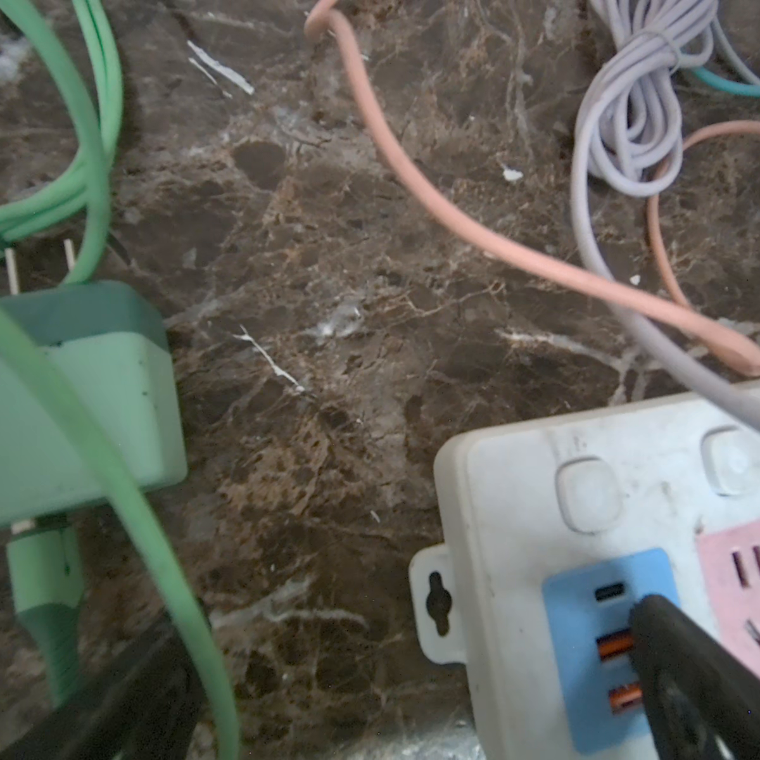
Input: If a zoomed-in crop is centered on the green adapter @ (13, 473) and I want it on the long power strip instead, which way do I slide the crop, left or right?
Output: right
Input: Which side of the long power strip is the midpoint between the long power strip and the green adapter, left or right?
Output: left
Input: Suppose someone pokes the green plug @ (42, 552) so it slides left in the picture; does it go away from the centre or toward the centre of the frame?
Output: away from the centre
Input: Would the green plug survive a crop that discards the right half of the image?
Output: yes
